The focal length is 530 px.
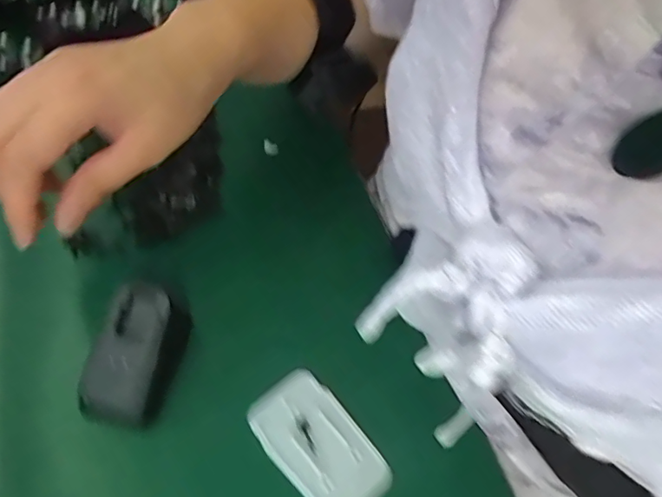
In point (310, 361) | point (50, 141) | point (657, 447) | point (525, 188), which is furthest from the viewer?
point (310, 361)

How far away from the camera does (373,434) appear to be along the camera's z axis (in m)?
0.362

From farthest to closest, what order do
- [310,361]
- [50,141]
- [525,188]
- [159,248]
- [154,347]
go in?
[310,361] > [159,248] > [154,347] > [50,141] > [525,188]

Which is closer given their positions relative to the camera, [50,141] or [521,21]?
[521,21]

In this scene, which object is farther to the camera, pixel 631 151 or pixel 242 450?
pixel 242 450

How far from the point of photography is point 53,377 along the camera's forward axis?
290 millimetres

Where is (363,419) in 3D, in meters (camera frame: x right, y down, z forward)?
(0.021, 0.115, 0.366)

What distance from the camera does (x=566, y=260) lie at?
188 mm

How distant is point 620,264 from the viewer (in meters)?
0.174

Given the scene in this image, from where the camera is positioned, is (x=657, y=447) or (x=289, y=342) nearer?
(x=657, y=447)

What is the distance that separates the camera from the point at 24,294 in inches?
11.62

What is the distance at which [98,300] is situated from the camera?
0.315m

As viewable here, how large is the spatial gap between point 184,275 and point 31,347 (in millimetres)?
100

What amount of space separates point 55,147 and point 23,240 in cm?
5.0

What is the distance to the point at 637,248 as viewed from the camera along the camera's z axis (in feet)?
0.559

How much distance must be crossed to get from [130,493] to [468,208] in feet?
0.808

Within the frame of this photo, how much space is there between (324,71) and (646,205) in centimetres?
21.1

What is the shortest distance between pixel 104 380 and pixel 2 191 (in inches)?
4.04

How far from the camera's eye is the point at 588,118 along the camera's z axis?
17.8cm

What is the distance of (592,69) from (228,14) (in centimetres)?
18.7

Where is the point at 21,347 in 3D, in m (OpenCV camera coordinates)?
(-0.173, 0.056, 0.285)

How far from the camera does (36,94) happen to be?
0.226 meters

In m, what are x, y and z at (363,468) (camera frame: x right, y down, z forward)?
(0.016, 0.111, 0.274)
